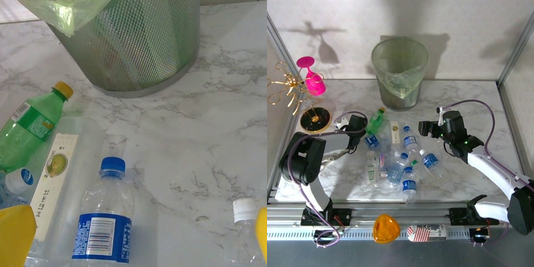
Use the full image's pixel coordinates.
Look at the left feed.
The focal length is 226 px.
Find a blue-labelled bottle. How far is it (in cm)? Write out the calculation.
Location: (104, 222)
Endpoints: (81, 210), (132, 216)
Apparent size = √((132 - 81)² + (216 - 210)²) = 51 px
True size ≈ 5.4 cm
Distance from the camera = focal length · true size / apparent size = 226 · 5.4 / 51 = 23.9 cm
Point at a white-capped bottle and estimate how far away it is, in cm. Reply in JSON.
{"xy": [242, 212], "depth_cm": 21.4}
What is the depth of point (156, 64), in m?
0.303
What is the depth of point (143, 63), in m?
0.298
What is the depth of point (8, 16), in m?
0.607
